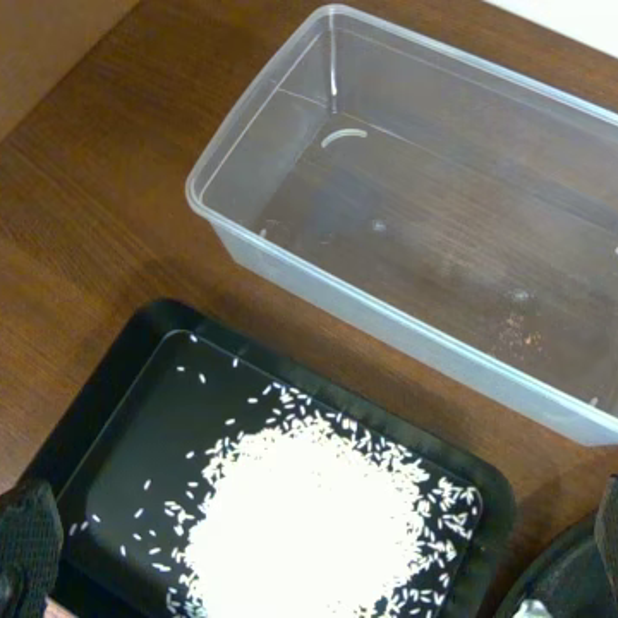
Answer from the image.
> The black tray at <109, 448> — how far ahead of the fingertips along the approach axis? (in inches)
About 9.0 inches.
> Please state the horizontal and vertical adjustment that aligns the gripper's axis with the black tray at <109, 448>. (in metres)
Go 0.153 metres to the left and 0.179 metres down.
